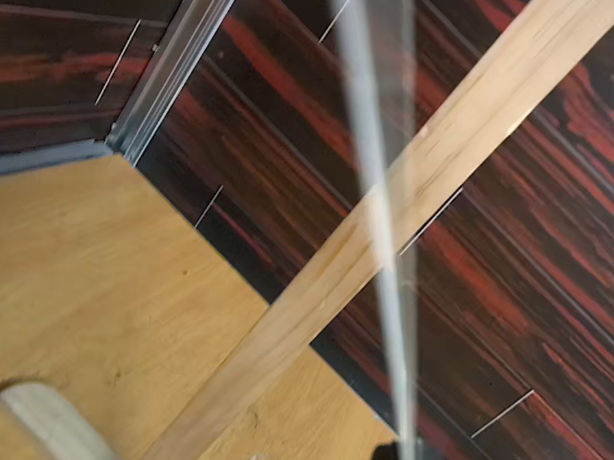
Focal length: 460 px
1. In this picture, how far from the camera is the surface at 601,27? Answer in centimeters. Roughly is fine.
14 cm
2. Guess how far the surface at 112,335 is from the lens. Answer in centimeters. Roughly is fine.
44 cm
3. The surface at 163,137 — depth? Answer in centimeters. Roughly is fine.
63 cm
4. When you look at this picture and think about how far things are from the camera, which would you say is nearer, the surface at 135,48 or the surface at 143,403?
The surface at 143,403
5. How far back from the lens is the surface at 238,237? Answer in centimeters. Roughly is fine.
63 cm
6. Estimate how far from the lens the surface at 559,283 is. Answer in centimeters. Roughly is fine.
47 cm
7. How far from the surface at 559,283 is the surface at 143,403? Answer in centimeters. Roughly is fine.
42 cm
